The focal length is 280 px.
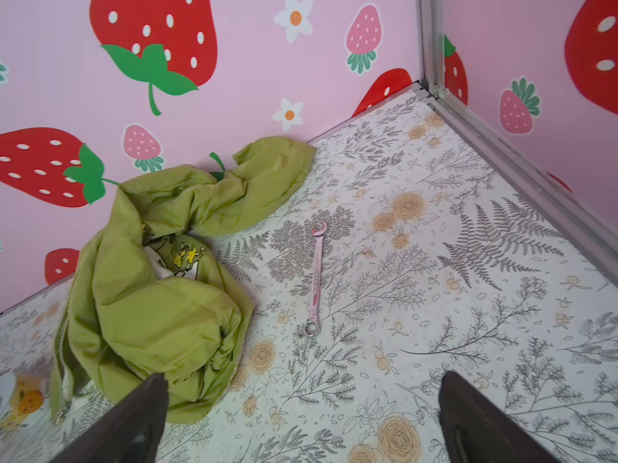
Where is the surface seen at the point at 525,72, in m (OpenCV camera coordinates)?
(0.268, -0.184, 0.350)

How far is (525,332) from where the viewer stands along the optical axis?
279 millimetres

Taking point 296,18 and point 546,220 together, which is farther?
point 296,18

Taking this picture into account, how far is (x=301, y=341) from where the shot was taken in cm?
35.8

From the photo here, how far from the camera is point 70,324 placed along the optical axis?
15.70 inches

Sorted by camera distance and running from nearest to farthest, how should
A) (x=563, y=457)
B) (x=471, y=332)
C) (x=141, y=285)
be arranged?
(x=563, y=457) < (x=471, y=332) < (x=141, y=285)

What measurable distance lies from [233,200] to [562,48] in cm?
46.1

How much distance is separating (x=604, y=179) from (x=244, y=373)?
1.544 ft

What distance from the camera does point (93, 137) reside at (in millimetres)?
490

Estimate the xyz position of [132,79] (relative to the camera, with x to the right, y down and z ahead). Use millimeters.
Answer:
(-286, -230, 443)

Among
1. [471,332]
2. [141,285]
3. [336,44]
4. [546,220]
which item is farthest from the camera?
[336,44]

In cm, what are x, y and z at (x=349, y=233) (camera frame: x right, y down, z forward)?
(6.0, 0.3, 41.5)

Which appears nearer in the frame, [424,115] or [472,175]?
[472,175]

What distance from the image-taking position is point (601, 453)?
22.3 centimetres

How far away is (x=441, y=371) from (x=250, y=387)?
0.226 meters

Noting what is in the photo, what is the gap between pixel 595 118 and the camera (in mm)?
291

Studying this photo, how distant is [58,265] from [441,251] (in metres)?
0.840

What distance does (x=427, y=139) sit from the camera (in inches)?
17.78

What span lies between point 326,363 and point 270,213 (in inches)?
10.00

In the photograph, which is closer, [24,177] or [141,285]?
[141,285]

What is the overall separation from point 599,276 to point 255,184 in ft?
1.480

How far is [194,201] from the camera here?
0.452 metres

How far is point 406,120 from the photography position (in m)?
0.491
